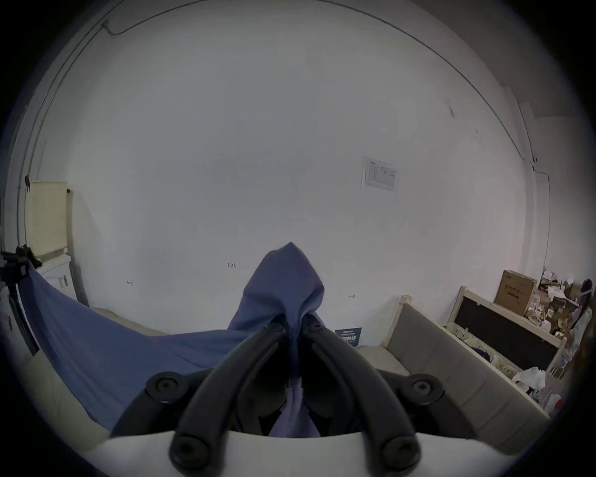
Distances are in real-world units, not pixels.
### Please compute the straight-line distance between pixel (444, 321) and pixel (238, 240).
Best guess: 174.6 centimeters.

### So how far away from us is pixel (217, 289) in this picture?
Around 74.7 centimeters.

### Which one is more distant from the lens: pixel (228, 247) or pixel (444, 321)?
Pixel (444, 321).

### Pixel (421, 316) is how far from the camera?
Its depth is about 68.7 centimeters.

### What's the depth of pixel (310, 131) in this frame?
69.4 centimeters, roughly.

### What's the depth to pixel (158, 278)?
I'd say 68.9 centimeters.

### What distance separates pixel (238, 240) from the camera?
Depth: 72.9 centimeters.

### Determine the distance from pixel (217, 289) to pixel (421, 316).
My estimate is 100.9 centimeters.

